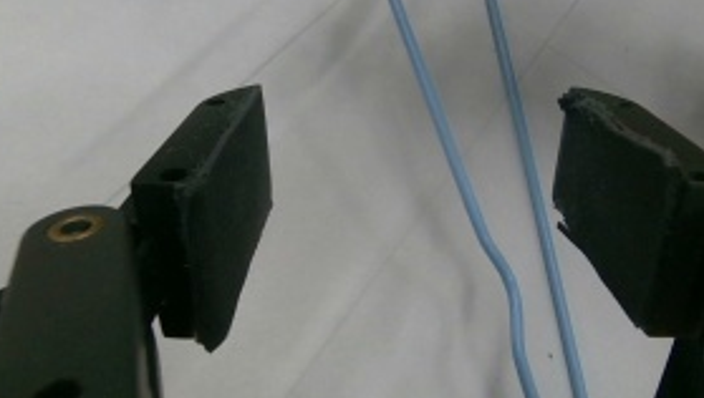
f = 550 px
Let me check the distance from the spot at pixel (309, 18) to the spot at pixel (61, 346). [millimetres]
About 216 millimetres.
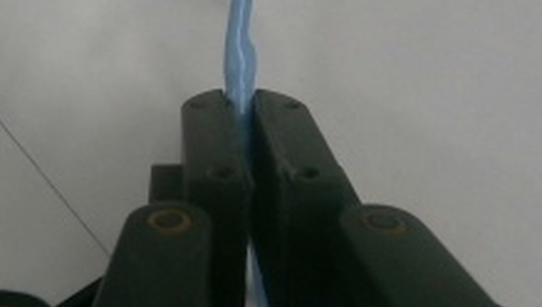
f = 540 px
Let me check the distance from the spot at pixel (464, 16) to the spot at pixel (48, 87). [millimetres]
About 107 millimetres.
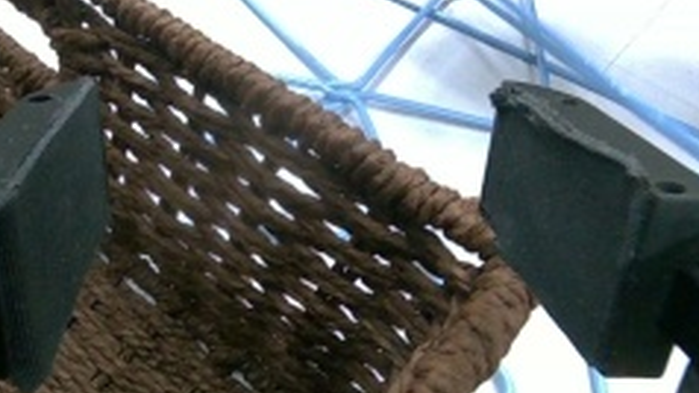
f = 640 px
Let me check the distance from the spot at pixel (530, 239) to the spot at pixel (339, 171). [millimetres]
About 50 millimetres.
